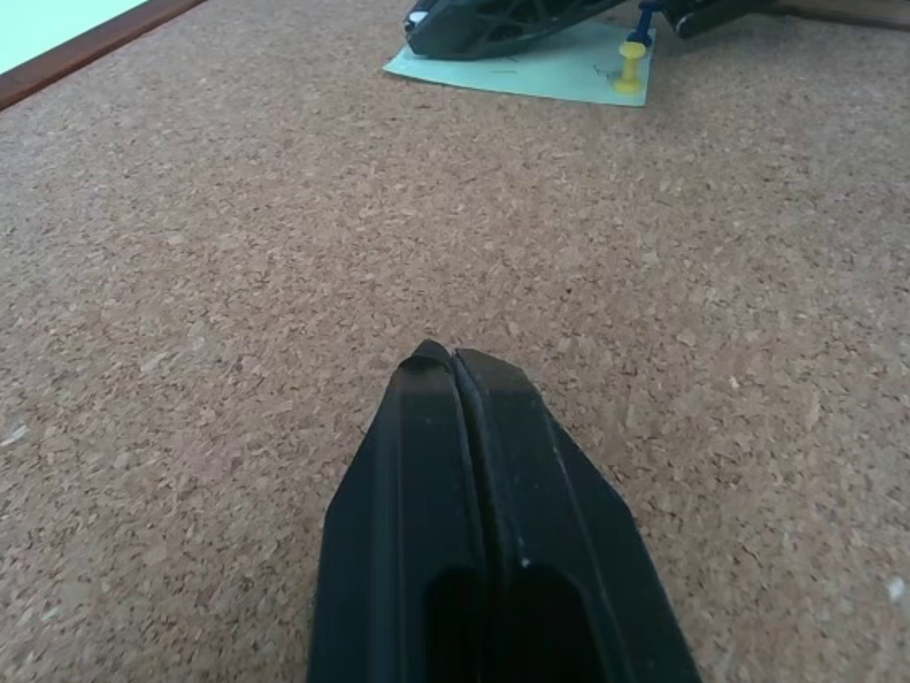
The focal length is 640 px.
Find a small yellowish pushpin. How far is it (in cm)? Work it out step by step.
Position in the image: (626, 84)
Opposite edges: (626, 92), (633, 42)
Size in pixels = sqrt((633 - 626)^2 + (92 - 42)^2) = 50 px
Physical size: about 1.4 cm
Distance = focal length * physical size / size in pixels = 640 * 1.4 / 50 = 17.9 cm
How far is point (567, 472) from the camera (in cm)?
7.1
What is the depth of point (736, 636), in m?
0.08
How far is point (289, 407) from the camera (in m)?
0.11
